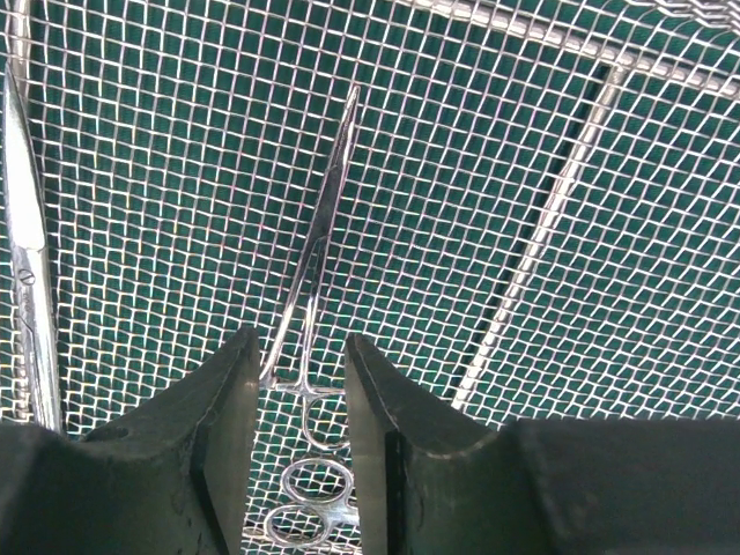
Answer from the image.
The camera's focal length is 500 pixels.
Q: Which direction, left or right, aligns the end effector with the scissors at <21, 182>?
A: left
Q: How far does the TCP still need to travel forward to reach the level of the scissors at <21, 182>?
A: 3 cm
